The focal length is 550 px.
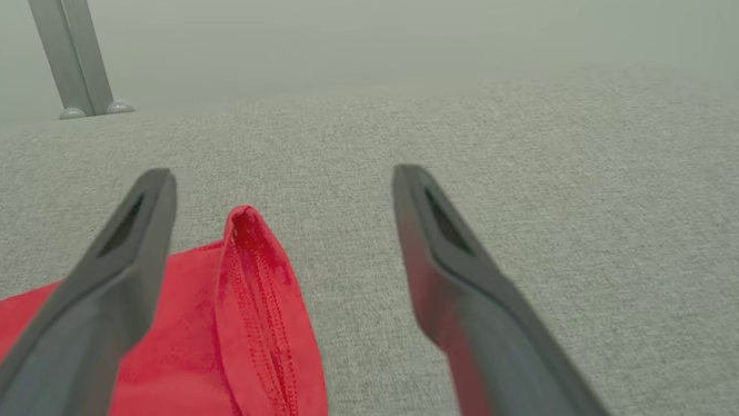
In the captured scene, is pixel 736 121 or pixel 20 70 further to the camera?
pixel 20 70

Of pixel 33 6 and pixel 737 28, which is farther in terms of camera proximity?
pixel 737 28

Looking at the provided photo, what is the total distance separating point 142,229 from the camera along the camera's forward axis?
0.086 m

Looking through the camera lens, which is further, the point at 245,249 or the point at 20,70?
the point at 20,70

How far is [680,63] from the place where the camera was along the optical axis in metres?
0.835

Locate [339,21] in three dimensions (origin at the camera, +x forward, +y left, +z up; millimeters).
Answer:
(697, 36, 241)

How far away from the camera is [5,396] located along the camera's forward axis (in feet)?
0.191

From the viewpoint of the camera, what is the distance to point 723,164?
1.161 feet

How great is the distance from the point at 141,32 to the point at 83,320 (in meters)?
0.675

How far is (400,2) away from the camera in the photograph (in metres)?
0.699

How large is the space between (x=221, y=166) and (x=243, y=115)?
0.079 metres

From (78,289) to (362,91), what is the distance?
0.383 metres

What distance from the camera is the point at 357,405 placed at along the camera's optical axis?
0.712ft

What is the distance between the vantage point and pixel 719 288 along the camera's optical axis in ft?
0.889

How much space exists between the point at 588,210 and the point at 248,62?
514 millimetres

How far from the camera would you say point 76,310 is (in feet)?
0.234

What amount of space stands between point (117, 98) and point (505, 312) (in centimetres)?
73.4

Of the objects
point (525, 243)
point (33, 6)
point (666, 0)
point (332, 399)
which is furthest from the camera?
point (666, 0)

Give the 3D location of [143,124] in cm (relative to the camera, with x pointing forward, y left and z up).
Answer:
(39.1, 16.9, 6.2)

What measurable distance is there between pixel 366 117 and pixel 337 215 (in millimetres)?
120

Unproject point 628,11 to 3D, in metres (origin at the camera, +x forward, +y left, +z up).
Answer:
(0.771, -0.341, 0.262)

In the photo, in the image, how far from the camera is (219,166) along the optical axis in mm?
336

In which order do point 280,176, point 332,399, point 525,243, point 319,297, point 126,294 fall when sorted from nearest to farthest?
point 126,294, point 332,399, point 319,297, point 525,243, point 280,176
